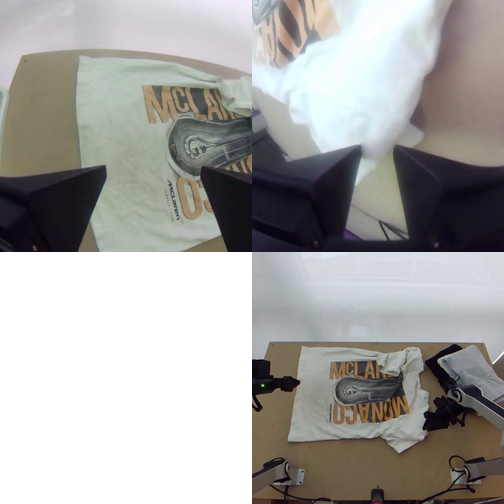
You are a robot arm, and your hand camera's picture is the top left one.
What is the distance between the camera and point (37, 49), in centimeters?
51.9
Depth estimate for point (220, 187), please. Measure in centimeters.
7.3
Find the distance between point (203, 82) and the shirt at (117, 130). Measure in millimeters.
313
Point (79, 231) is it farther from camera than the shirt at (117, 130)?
no
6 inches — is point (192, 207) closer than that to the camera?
no
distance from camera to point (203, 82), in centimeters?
45.0
